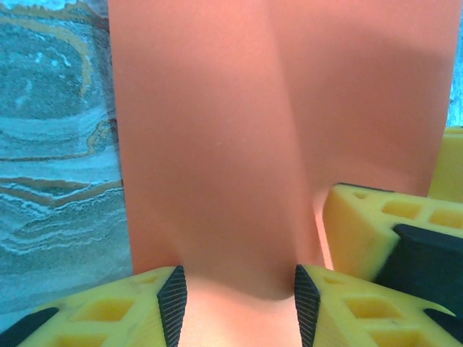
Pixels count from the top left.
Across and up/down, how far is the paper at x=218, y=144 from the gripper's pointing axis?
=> 0.007 m left, 0.042 m up
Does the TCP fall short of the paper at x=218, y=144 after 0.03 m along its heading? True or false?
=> false
